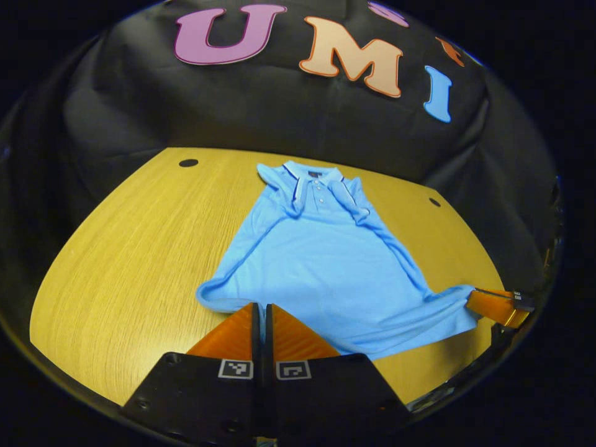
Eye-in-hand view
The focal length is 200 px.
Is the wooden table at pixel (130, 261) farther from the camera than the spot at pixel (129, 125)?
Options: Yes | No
No
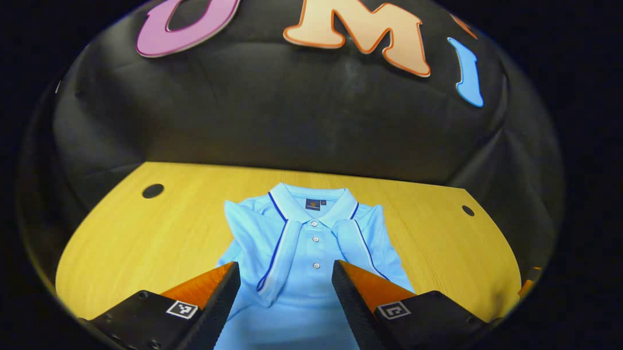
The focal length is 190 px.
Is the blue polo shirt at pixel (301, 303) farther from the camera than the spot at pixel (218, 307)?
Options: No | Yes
Yes
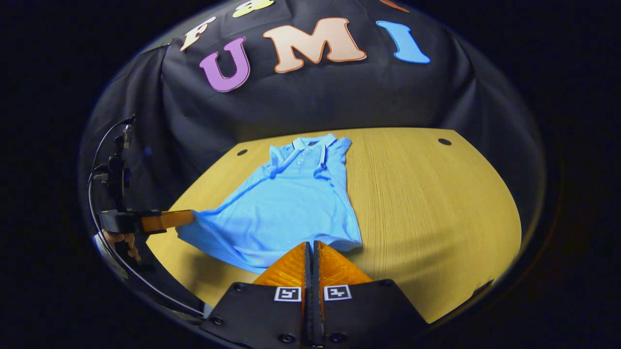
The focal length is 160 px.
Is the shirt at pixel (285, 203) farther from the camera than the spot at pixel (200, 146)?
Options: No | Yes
No
